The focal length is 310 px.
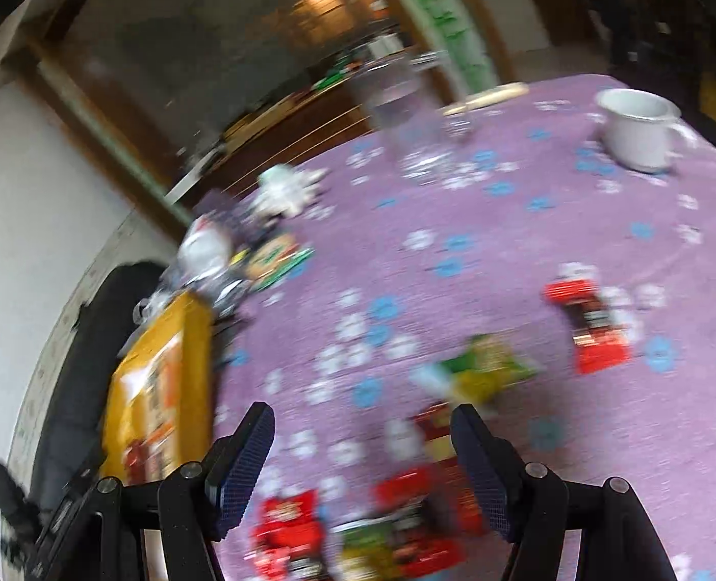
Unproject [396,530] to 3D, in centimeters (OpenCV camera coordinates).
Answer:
(2.0, 12.3, 12.6)

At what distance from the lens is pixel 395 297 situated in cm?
25.7

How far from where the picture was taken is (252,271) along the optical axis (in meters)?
0.394

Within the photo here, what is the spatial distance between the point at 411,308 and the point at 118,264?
68.61 inches

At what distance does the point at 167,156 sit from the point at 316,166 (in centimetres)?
120.1

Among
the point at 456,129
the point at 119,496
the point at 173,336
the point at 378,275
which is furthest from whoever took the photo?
the point at 173,336

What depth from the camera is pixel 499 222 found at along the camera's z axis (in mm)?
249

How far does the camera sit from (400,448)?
173 mm

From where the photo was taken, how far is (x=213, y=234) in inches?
18.52

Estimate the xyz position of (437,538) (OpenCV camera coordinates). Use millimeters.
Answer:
(41, 123, 117)

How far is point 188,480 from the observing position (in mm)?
62

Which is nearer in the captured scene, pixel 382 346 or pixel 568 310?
pixel 568 310

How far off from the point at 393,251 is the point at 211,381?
0.236 m

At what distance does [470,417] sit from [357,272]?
219 millimetres

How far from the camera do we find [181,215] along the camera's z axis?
1528mm

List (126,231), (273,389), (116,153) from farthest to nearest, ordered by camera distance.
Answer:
(126,231), (116,153), (273,389)

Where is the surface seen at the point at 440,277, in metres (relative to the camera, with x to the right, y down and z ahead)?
(0.066, -0.011, 0.246)

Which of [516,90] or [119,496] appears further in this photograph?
[516,90]

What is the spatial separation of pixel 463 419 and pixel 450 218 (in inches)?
8.88

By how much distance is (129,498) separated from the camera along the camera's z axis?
0.054 meters

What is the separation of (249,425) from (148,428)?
296 mm

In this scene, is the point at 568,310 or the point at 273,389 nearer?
the point at 568,310

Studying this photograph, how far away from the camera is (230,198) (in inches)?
17.17
